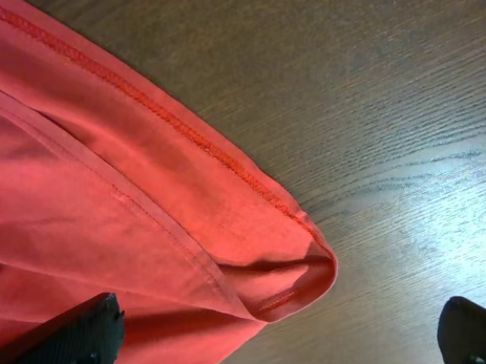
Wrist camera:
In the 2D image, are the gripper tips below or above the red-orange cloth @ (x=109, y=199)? Below.
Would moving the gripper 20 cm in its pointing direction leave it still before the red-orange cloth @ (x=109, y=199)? Nope.
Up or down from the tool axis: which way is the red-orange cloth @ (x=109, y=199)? Down.
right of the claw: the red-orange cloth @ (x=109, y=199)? Nope.
